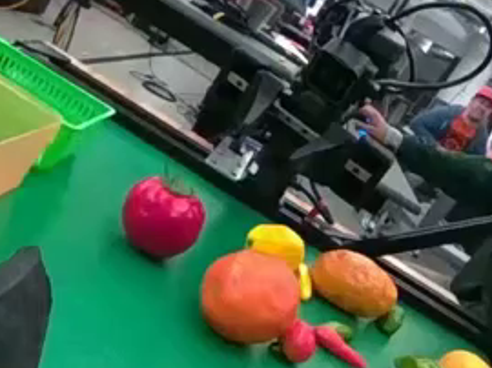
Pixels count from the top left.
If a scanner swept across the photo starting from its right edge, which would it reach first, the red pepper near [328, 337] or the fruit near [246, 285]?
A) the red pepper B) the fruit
A)

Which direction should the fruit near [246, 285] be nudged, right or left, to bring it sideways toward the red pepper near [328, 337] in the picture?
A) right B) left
A)

